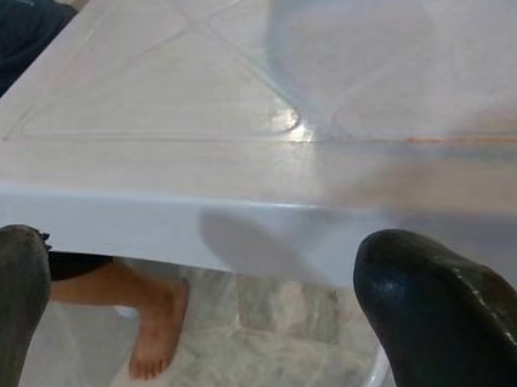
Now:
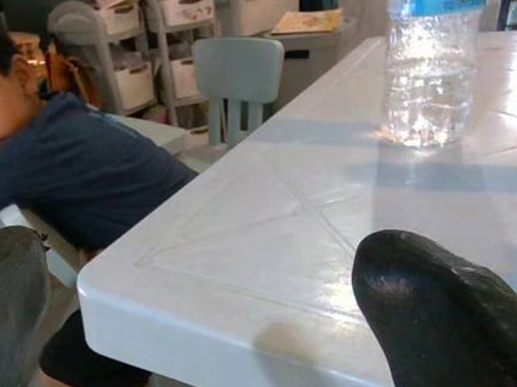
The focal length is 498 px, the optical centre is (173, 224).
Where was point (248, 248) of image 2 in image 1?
[130, 86]
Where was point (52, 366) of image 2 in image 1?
hidden
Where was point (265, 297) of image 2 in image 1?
[151, 138]
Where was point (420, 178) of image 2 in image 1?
out of view
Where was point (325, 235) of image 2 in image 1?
[216, 49]
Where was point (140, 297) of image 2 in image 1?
[11, 175]
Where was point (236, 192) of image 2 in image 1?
[115, 26]
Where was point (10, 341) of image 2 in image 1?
on the gripper
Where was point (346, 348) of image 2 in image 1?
[243, 171]
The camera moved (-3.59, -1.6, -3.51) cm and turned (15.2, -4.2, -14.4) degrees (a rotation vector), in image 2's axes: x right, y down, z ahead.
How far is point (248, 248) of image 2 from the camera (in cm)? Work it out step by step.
In image 1: (130, 86)
Lens distortion: small
Corrected for the turn = (130, 86) rotated by (-15.2, 4.2, 14.4) degrees = (185, 219)
Disparity in x = 185 - 248 = -63 px
Pixels from centre = 185 - 173 = 12 px
Depth = (focal length * move right - pixels from centre * move ahead) / disparity = (498 * (-3.59) - 12 * (-3.51)) / (-63) = (-1787.82 - (-42.12)) / (-63) = -1745.7 / (-63) = 27.7 cm
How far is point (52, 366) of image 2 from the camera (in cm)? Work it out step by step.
In image 1: hidden, so can't triangulate
Depth by eye ≈ 76.1 cm
